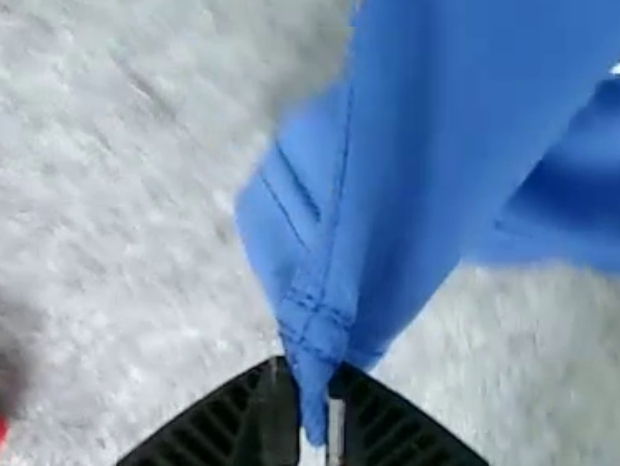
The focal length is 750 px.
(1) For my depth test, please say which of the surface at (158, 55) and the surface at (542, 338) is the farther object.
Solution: the surface at (542, 338)
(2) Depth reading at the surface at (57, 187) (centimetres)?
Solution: 20.3cm
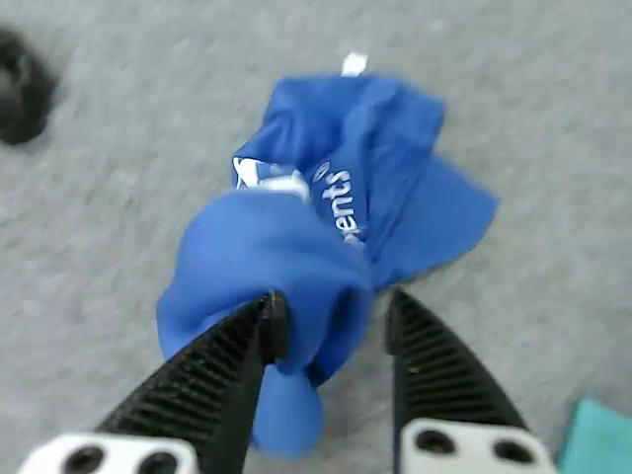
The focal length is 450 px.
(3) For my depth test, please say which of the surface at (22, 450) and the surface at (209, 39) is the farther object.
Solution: the surface at (209, 39)
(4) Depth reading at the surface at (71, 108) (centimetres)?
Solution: 30.5cm
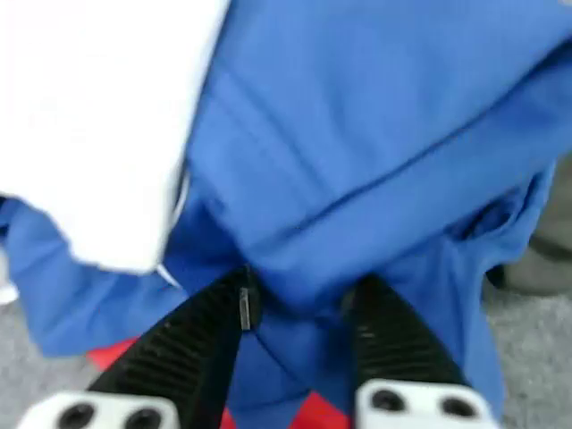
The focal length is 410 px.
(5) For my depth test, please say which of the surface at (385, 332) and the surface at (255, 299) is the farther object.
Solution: the surface at (255, 299)
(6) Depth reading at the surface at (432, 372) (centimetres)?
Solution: 8.4cm
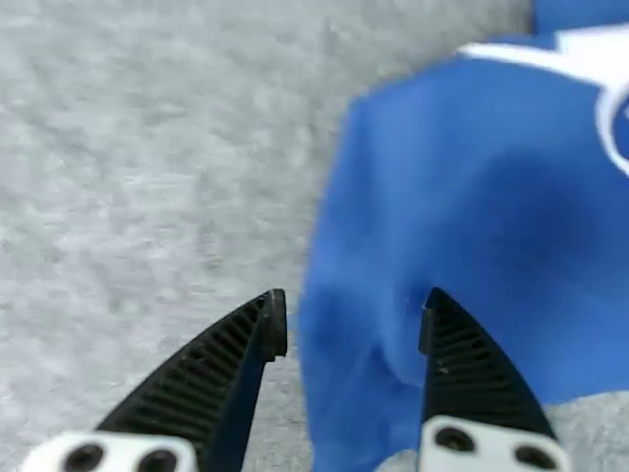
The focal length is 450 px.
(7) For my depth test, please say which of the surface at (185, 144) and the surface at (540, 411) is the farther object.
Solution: the surface at (185, 144)
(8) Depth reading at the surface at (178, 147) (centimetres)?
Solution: 14.4cm
